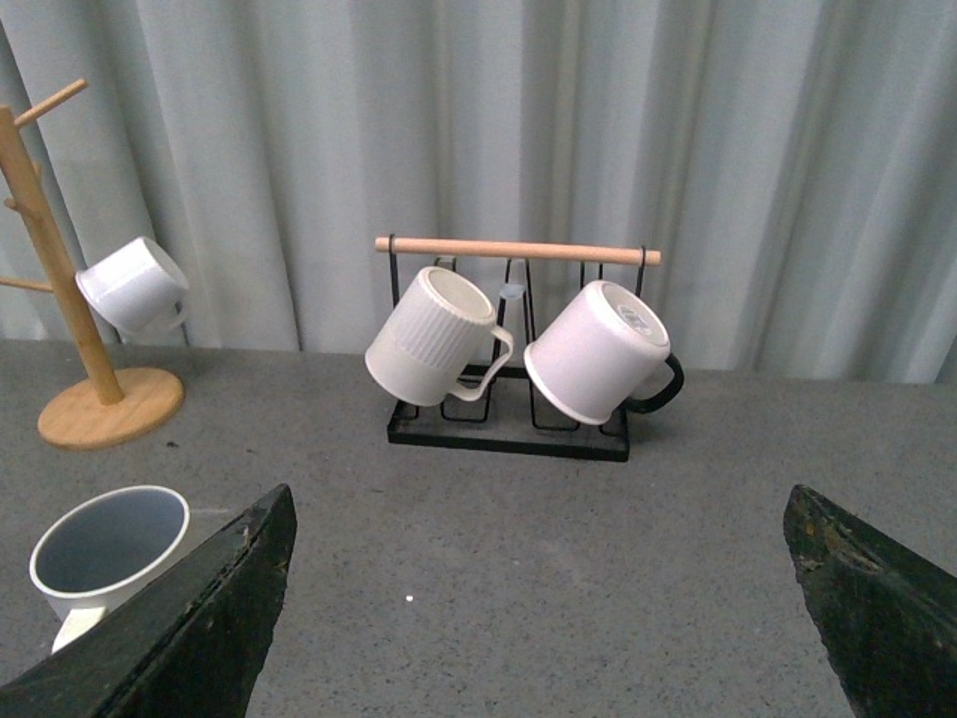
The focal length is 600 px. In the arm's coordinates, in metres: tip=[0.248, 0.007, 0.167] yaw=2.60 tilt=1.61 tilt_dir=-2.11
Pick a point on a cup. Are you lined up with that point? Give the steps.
Cup: at (437, 328)
Where the gripper would land if it went straight down: below the image
Gap right in the image ≈ -0.047 m
Gap up in the image ≈ 0.358 m
Image right, in the arm's axes = (cos(yaw), sin(yaw)) = (cos(2.60), sin(2.60)) = (-0.857, 0.516)
Image up, in the arm's axes = (-sin(yaw), cos(yaw)) = (-0.516, -0.857)
Move = gap right * image right + gap up * image up = -0.047 * (-0.857, 0.516) + 0.358 * (-0.516, -0.857) = (-0.144, -0.331) m
Target = tip + move = (0.248, 0.007) + (-0.144, -0.331) = (0.104, -0.324) m
Distance to move = sqrt((-0.144)^2 + (-0.331)^2) = 0.361 m
Lined up (within 0.02 m)? 0.361 >= 0.02, so no
